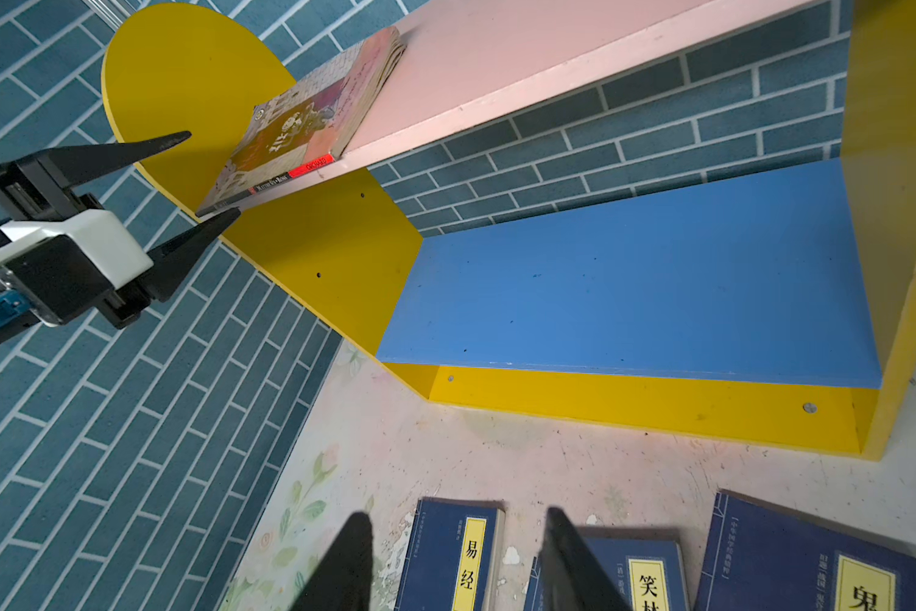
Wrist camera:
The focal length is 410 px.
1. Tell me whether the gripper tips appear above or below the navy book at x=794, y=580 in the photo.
above
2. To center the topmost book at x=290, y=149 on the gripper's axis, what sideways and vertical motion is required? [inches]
left by 4.7 inches, up by 1.5 inches
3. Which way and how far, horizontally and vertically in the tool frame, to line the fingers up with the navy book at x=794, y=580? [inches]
right by 11.0 inches, down by 10.0 inches
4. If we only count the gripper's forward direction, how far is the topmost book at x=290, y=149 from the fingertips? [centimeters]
roughly 25.8 centimeters
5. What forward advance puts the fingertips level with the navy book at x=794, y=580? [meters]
roughly 0.138 meters
